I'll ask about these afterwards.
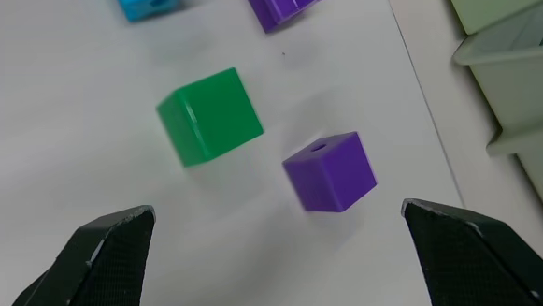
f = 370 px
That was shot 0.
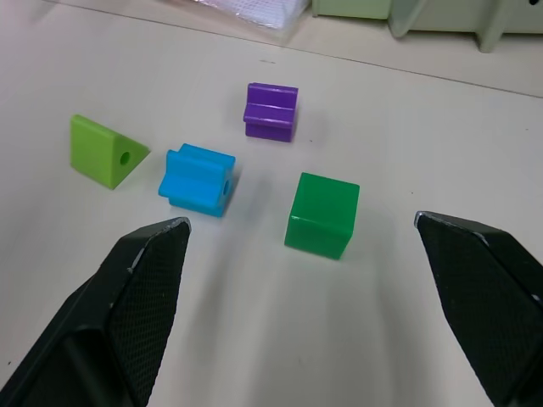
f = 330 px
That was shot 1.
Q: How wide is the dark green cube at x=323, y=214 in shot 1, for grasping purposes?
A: around 2.8 centimetres
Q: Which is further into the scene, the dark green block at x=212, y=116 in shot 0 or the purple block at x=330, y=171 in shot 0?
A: the purple block
